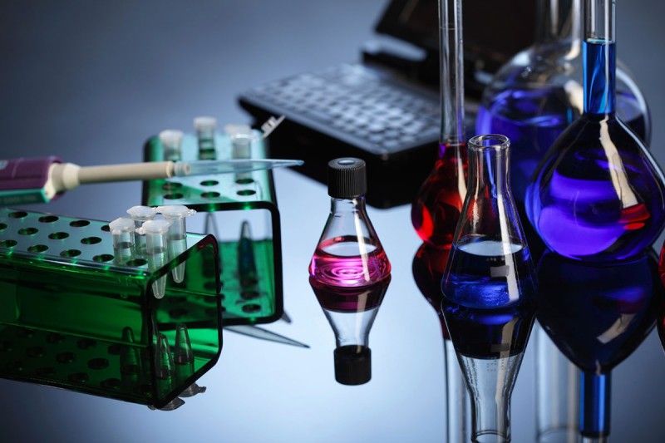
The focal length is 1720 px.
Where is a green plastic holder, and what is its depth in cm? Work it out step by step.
Position in the image: (225, 210)
Edge pixels: (185, 134), (275, 320)
Apparent size = sqrt((275 - 185)^2 + (320 - 134)^2) = 207 px
Physical size: about 12.1 cm
Depth = focal length * physical size / apparent size = 1720 * 12.1 / 207 = 100.5 cm
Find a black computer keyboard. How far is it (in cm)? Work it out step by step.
Position in the image: (354, 107)
Edge pixels: (244, 92), (439, 122)
Apparent size = sqrt((439 - 244)^2 + (122 - 92)^2) = 197 px
Physical size: about 14.0 cm
Depth = focal length * physical size / apparent size = 1720 * 14.0 / 197 = 122.2 cm
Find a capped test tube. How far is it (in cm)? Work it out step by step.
Position in the image: (156, 249)
Edge pixels: (154, 220), (160, 297)
Apparent size = sqrt((160 - 154)^2 + (297 - 220)^2) = 77 px
Physical size: about 4.1 cm
Depth = focal length * physical size / apparent size = 1720 * 4.1 / 77 = 91.6 cm
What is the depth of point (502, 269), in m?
0.94
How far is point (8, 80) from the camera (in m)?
1.38
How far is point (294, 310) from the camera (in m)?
0.98
